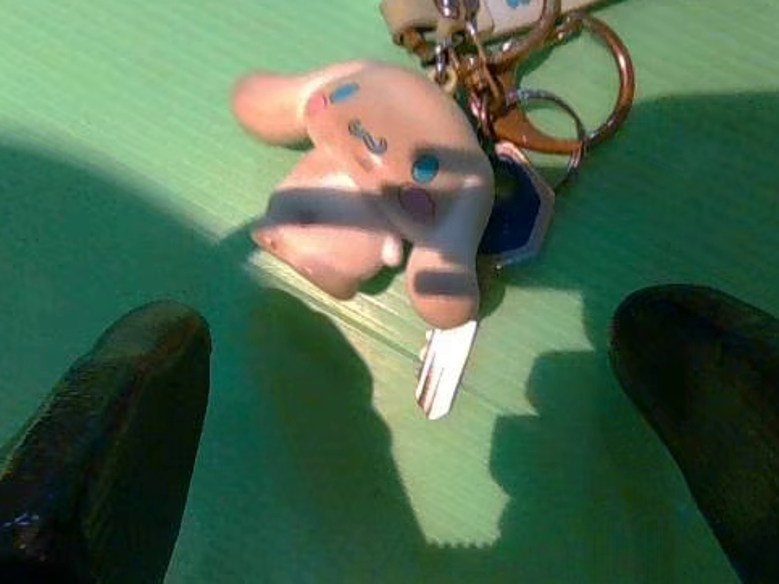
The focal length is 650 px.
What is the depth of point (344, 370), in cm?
11.7
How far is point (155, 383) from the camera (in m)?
0.076
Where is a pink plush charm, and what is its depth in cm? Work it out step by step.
Location: (373, 175)
Opposite edges: (363, 62), (363, 284)
Size in pixels = 284 - 62 = 222 px
Actual size ~ 3.5 cm
Depth = focal length * actual size / size in pixels = 650 * 3.5 / 222 = 10.2 cm
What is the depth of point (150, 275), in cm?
12.4
